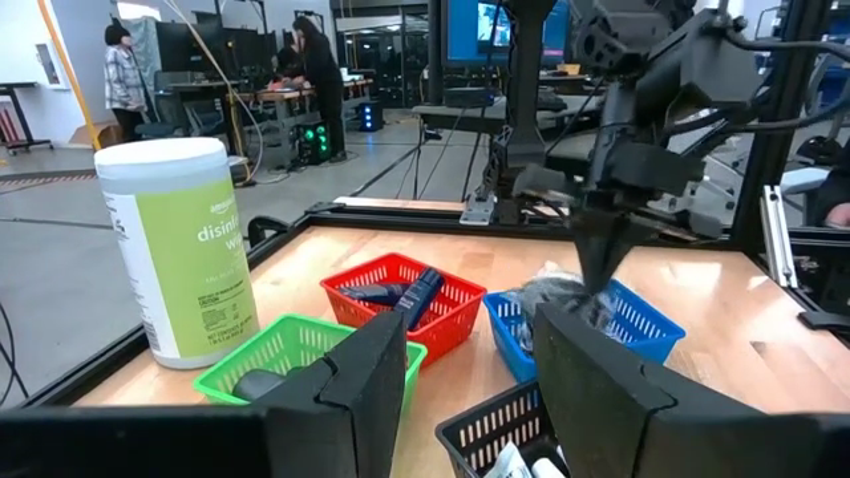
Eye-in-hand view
(1) The gripper tips — how far from the green tray at (290, 344)?
1. 0.164 meters 2. 1.724 meters 3. 0.359 meters 4. 0.786 meters
Solution: 3
